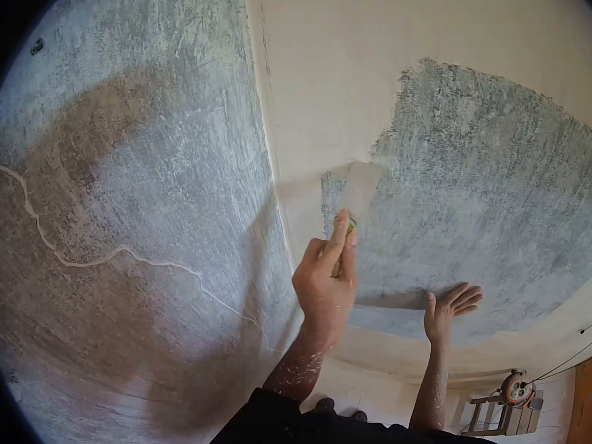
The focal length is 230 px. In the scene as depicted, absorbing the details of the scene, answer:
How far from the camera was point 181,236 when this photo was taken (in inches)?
8.83

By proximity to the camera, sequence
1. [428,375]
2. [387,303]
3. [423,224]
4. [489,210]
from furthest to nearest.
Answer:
[387,303], [428,375], [423,224], [489,210]

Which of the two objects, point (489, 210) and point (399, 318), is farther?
point (399, 318)

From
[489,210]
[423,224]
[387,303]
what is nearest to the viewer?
[489,210]

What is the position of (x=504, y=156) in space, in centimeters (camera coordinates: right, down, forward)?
(24.4, -8.4, 17.7)

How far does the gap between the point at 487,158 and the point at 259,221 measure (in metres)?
0.34

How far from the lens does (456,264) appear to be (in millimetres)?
322

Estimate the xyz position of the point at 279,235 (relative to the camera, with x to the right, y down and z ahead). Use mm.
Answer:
(-33, 27, 444)

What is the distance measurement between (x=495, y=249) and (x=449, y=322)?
0.695 feet

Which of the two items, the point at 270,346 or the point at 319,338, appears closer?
the point at 319,338

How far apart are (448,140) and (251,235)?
308 millimetres

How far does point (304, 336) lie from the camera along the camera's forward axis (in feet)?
0.93

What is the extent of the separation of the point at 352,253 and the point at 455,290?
28.5 centimetres

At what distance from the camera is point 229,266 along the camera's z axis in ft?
1.04

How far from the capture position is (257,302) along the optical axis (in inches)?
16.61

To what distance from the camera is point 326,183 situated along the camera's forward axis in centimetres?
33.4

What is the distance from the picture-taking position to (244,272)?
359mm

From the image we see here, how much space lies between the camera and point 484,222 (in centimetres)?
24.7

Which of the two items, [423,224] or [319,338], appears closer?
[319,338]

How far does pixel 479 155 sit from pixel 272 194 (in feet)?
1.04

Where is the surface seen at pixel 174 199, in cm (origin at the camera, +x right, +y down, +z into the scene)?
(-12.2, -2.4, 20.5)

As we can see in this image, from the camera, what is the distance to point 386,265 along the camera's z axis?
0.41 m

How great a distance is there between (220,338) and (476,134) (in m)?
0.46
